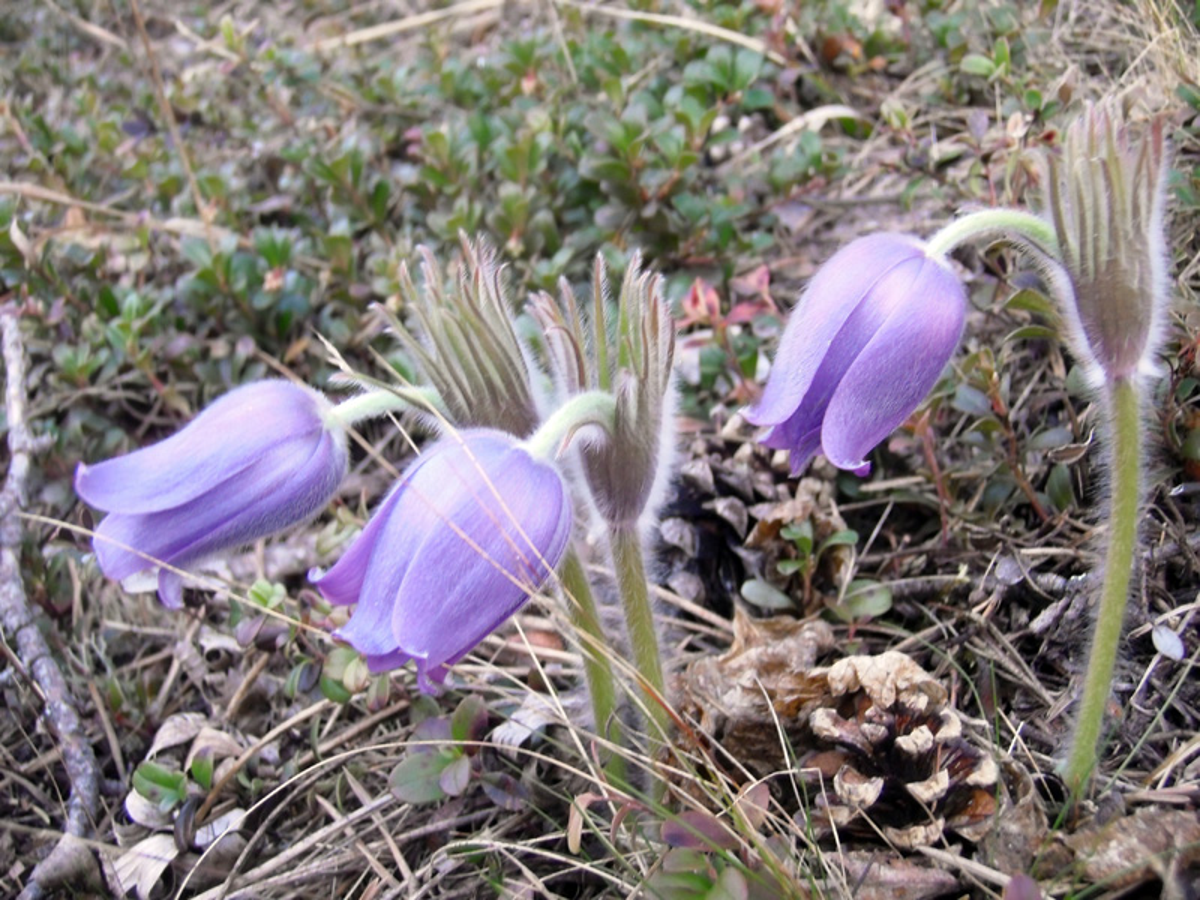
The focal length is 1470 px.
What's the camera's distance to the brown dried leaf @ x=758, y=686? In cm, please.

27.3 cm.

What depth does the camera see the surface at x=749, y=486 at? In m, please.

0.323 m.

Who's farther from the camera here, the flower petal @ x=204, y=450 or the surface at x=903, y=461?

The surface at x=903, y=461.

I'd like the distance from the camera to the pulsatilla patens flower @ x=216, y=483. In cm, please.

23.9 cm.

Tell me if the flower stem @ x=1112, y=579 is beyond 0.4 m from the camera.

No.

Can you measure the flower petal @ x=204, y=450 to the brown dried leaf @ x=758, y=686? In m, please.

0.108 m.

